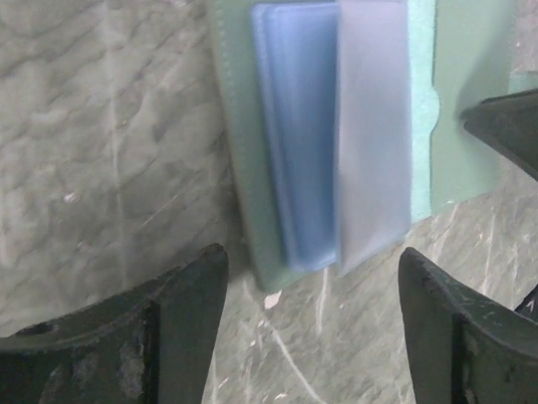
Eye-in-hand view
Question: How far must I push the gripper forward so the fingertips line up with the card holder at (295, 26)?
Answer: 58 mm

Question: How far does the card holder at (295, 26) sit to either side of the jaws?
Answer: left: 5 mm

